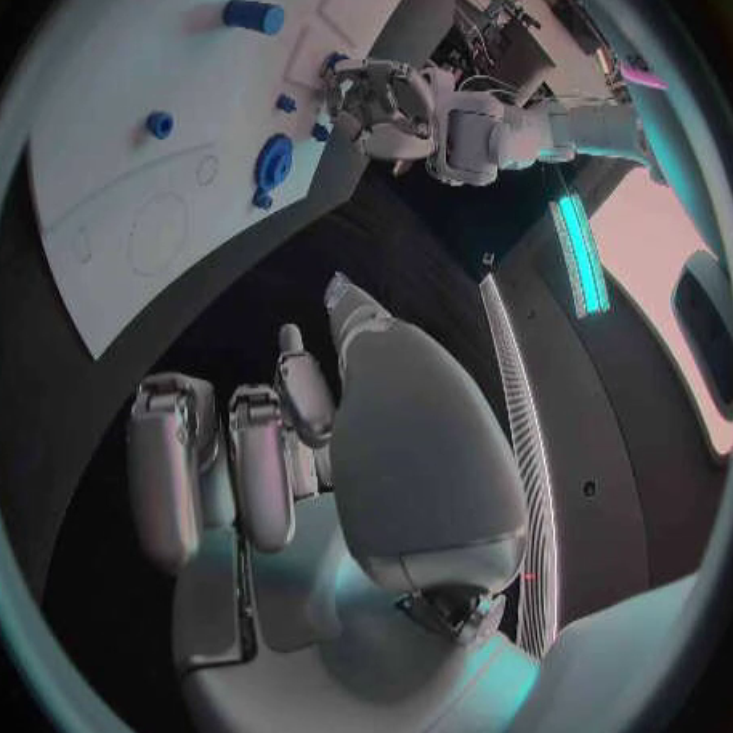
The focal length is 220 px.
Estimate how far the spot at pixel x=502, y=342 lies from the spot at pixel x=429, y=193 in the physical scene. Report lengths in cm. Number only.
=> 163
Estimate how far the spot at pixel x=376, y=241 lies from the spot at pixel x=499, y=263 in the physical scene. Report lengths in cm. Number only.
=> 207
Estimate how far the spot at pixel x=526, y=207 lies from the spot at pixel x=218, y=188 in the physical scene. Report lengths in cm. Number only.
=> 321
